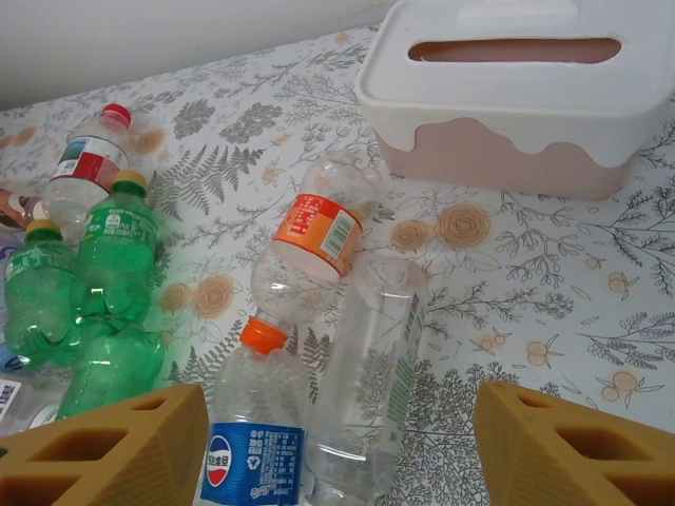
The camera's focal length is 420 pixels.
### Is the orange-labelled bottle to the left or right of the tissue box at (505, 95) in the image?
left

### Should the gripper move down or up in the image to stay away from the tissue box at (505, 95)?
down

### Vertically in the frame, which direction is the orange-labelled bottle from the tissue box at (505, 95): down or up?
down

